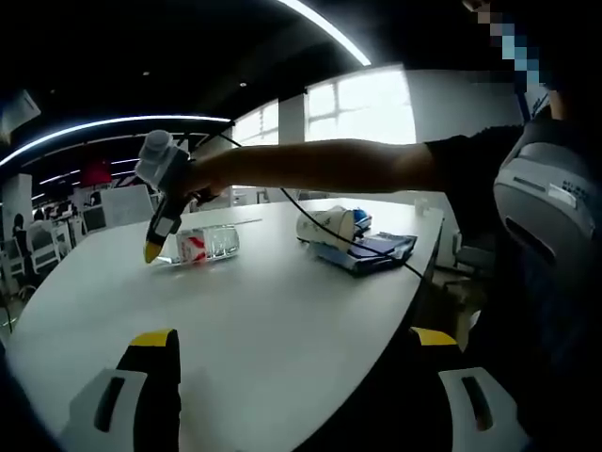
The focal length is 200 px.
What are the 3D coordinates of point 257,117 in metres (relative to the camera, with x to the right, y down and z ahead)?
(-0.934, -2.728, 3.830)

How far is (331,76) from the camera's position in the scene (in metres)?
2.388

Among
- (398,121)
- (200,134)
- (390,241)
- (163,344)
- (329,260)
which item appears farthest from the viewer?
(200,134)

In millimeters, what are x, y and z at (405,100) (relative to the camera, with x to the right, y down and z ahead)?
(1385, -1790, 1841)

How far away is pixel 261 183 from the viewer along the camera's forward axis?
27.1 cm

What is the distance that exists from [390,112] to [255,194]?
9.771 feet

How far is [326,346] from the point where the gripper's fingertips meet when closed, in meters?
0.048

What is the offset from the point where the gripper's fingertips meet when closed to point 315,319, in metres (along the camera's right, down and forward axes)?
(0.019, 0.027, 0.056)

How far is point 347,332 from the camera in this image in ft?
0.521

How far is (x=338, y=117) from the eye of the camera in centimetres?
259.9

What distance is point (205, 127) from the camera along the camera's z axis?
4.588 m

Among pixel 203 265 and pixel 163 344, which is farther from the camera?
pixel 203 265

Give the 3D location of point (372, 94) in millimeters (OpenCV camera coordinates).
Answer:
(1040, -2020, 2121)

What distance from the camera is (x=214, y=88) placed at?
2.789 meters

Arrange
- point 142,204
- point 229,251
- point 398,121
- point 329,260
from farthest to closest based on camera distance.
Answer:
point 398,121 > point 142,204 > point 229,251 > point 329,260

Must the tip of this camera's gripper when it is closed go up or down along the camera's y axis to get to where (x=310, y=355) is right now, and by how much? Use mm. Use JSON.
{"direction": "down", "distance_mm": 39}

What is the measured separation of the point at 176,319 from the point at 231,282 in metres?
0.099

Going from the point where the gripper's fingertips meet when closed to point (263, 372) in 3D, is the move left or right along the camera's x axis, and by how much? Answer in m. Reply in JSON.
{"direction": "left", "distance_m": 0.022}

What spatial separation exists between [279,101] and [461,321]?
14.086ft

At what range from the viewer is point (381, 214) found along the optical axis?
88.7 centimetres

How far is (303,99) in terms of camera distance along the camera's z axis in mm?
2859

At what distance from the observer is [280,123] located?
3340mm

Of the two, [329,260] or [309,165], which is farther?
[329,260]

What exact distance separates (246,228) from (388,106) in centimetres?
262.6

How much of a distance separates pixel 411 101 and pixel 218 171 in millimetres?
2737

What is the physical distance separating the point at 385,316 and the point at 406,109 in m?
2.751

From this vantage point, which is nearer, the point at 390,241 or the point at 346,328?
the point at 346,328
